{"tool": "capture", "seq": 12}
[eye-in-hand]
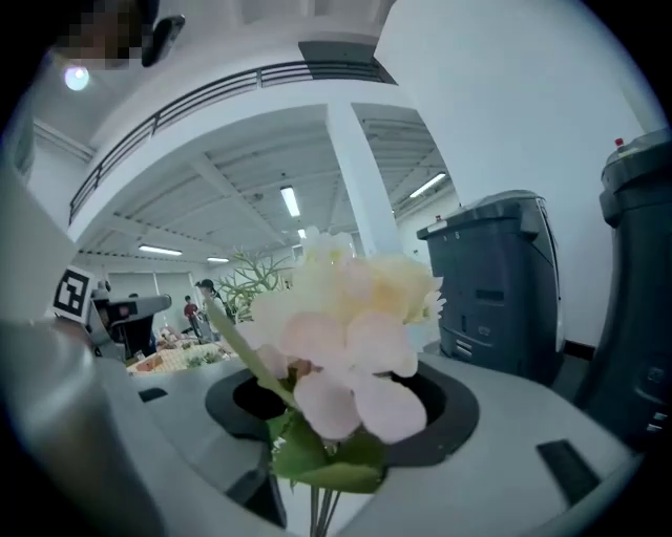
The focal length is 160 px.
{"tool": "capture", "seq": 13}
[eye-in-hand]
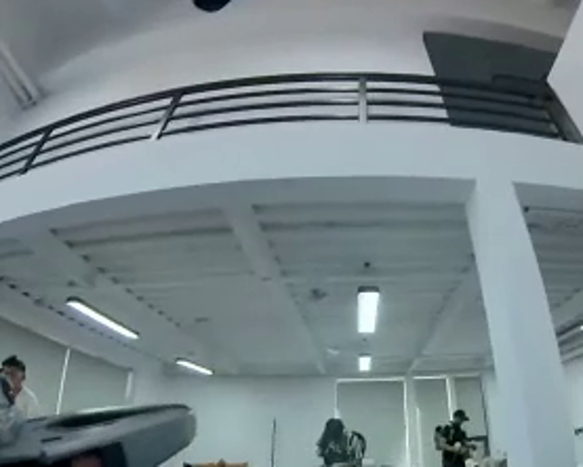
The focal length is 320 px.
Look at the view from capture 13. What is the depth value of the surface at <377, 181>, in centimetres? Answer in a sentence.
The distance from the camera to the surface at <377, 181> comes out to 170.4 centimeters.
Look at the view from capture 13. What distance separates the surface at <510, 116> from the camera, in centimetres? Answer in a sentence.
The surface at <510, 116> is at a depth of 214.2 centimeters.
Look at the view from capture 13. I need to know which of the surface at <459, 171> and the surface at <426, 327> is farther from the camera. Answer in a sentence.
Between the surface at <459, 171> and the surface at <426, 327>, the more distant from the lens is the surface at <426, 327>.
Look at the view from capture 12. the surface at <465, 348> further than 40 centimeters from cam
Yes
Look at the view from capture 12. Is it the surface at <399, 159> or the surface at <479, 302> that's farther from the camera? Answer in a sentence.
Between the surface at <399, 159> and the surface at <479, 302>, the greater distance from the camera belongs to the surface at <399, 159>.
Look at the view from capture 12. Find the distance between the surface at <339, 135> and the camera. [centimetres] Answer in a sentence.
The distance from the camera to the surface at <339, 135> comes out to 103.9 centimeters.
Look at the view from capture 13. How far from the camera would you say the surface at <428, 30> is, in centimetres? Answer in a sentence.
The surface at <428, 30> appears at a camera distance of 318.2 centimeters.
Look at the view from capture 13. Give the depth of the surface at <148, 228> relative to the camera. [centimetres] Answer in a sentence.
The camera is separated from the surface at <148, 228> by 268.3 centimeters.
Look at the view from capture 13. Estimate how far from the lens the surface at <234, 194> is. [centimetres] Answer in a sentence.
From the look of it, the surface at <234, 194> is 190.5 centimeters from the camera.
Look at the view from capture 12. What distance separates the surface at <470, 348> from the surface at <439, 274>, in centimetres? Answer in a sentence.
The segment joining the surface at <470, 348> and the surface at <439, 274> has a length of 40.0 centimeters.
